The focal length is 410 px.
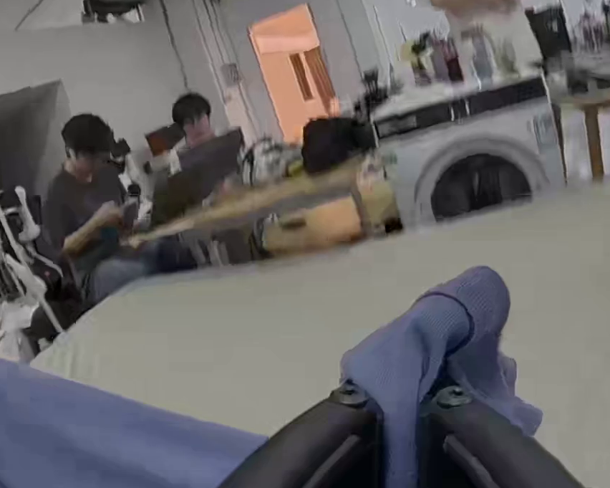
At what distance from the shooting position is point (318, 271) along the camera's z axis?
3.500 feet

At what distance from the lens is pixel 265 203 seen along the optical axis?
4.262 feet

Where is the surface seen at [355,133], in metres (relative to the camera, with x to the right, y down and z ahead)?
(0.161, -0.363, 1.303)

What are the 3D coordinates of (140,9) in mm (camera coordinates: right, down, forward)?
(-2907, -3669, 5722)

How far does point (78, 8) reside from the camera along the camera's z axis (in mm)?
4945

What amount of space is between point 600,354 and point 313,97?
6336 mm

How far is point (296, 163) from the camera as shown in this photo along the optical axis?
4.751ft

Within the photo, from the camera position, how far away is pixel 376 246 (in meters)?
1.07

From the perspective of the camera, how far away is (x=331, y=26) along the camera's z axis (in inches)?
221.77

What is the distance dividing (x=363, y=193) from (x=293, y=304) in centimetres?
67.5

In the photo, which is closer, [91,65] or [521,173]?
[521,173]

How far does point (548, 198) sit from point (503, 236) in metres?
0.22

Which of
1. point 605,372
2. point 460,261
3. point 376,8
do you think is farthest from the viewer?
point 376,8

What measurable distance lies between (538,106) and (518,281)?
717mm

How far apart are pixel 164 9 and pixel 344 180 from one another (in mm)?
6183

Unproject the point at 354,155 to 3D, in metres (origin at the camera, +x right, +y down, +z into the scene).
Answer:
(0.159, -0.295, 1.326)

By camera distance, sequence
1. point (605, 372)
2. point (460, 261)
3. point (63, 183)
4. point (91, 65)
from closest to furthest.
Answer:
point (605, 372) < point (460, 261) < point (63, 183) < point (91, 65)

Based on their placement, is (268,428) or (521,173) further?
(521,173)

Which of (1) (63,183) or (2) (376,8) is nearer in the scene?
(1) (63,183)

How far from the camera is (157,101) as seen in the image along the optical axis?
5.78m

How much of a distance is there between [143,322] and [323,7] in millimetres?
5838

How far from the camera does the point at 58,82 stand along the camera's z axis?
4.43 meters

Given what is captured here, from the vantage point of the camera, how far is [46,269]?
9.396 feet
